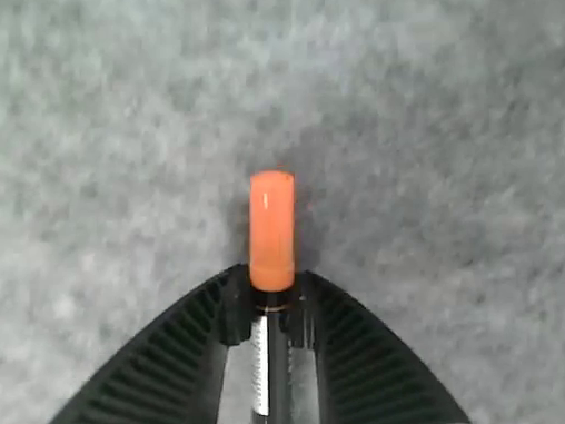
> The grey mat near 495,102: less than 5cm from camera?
No
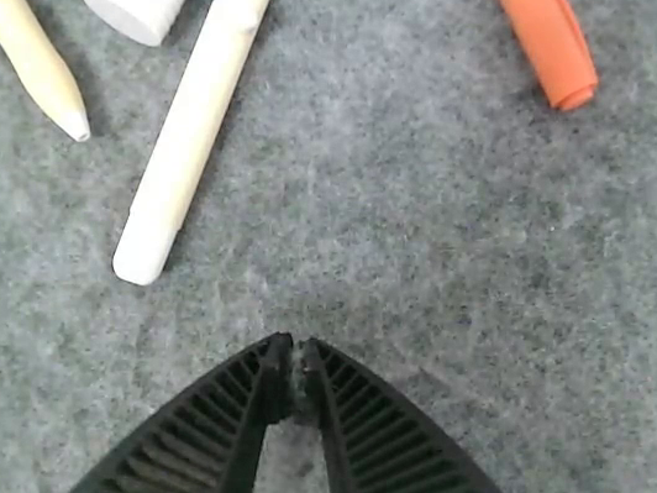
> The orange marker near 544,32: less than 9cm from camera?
No
